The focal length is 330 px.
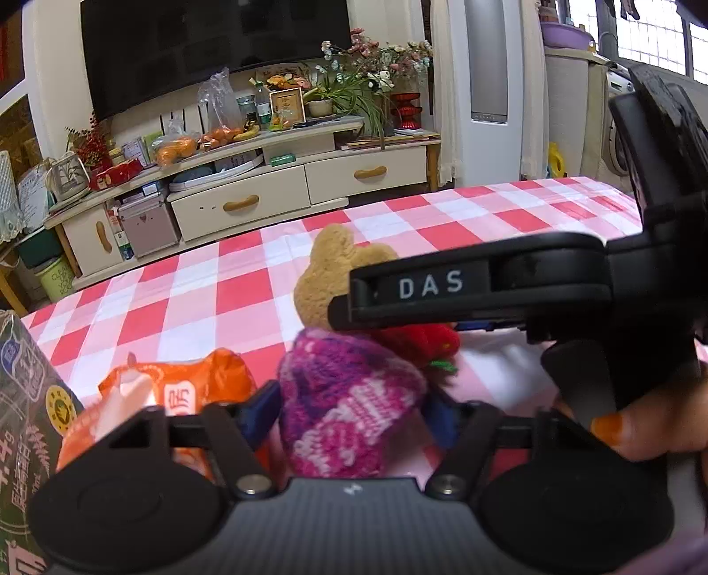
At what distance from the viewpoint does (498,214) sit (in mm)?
345

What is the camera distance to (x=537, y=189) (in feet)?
1.343

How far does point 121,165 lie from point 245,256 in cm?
99.3

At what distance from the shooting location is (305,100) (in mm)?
1100

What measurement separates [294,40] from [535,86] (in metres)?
0.972

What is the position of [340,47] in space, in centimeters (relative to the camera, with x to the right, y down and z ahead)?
(-4.6, -106.5, 102.5)

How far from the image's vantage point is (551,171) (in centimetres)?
139.9

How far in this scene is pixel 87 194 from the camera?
931 millimetres

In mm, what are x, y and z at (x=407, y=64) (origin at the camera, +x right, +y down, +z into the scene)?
(224, -998, 1050)

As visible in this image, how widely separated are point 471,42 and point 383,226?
1155 mm

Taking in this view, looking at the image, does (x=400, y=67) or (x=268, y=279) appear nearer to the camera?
(x=268, y=279)

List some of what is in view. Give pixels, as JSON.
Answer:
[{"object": "printed box", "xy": [27, 398]}, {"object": "orange packet", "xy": [177, 394]}]

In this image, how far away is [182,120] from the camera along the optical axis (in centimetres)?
105.4

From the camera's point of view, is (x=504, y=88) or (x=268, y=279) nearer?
(x=268, y=279)

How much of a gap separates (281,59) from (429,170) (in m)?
0.771

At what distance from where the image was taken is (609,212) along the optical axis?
351 mm

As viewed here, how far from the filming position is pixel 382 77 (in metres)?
1.044
